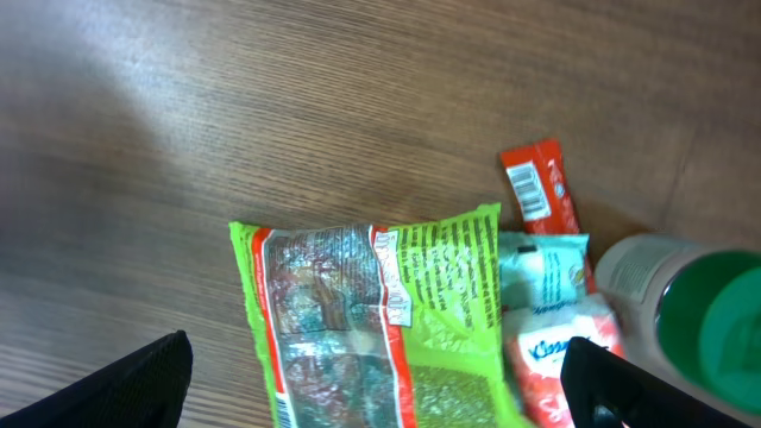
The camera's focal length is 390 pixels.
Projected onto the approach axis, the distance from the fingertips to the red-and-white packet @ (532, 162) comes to 15 cm.
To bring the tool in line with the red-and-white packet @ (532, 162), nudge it right.
